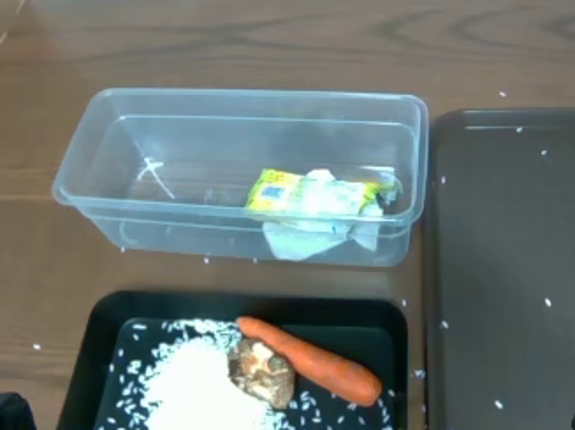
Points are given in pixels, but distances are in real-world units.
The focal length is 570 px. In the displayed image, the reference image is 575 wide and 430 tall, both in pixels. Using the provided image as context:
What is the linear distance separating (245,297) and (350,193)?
0.436 ft

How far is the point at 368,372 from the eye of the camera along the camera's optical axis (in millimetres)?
449

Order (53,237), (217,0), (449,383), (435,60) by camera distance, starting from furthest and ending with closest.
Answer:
(217,0) → (435,60) → (53,237) → (449,383)

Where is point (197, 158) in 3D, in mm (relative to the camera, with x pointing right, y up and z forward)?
(-95, 60, 613)

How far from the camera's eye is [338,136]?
21.57 inches

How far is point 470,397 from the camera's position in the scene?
1.465 ft

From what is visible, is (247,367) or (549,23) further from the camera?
(549,23)

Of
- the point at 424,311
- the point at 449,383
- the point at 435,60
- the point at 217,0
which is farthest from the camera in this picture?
the point at 217,0

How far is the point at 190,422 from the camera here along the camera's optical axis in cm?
46.9

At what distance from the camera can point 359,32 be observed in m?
0.70

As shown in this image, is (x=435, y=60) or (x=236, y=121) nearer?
(x=236, y=121)

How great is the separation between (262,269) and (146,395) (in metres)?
0.15

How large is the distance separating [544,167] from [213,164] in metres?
0.33

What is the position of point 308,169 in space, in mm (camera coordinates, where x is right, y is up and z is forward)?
(22, 46, 581)

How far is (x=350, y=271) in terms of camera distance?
525 millimetres

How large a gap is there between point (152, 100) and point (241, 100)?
0.300 ft

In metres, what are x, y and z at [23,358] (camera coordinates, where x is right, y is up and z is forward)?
(-0.241, -0.132, 0.528)

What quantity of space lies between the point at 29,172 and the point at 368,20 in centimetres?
44.0

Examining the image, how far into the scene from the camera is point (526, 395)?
44.1 centimetres

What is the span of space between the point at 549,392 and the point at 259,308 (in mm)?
248

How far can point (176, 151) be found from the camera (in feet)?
2.02

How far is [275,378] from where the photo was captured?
0.46 meters
